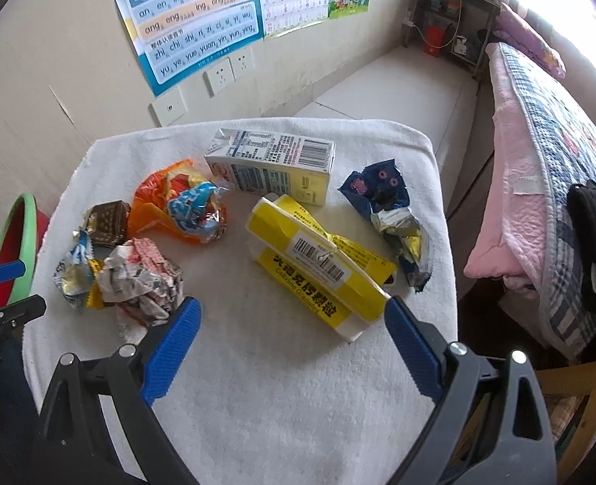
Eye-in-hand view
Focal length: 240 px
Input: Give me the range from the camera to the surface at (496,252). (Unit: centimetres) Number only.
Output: 23.2
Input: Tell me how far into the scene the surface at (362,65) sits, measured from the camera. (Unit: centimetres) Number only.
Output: 112.0
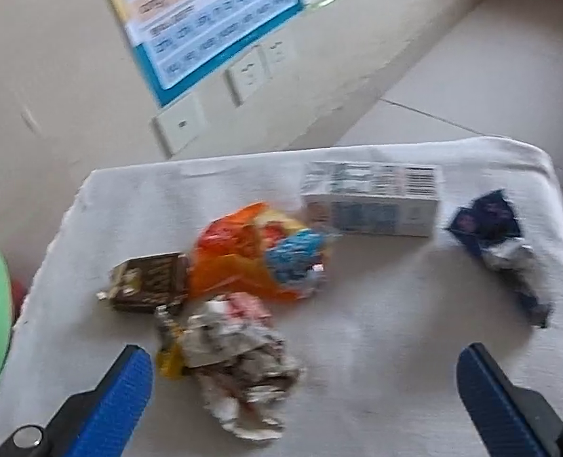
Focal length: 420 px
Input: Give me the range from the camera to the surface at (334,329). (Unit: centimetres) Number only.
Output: 31.2
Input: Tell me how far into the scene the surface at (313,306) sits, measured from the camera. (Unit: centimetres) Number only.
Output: 32.8
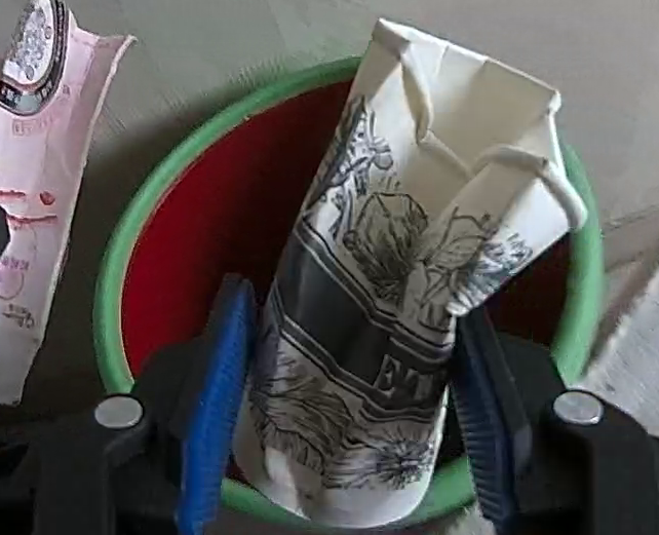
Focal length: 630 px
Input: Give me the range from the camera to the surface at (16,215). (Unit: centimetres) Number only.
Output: 14.3
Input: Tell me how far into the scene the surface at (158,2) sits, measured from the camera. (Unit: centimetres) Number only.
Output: 30.6
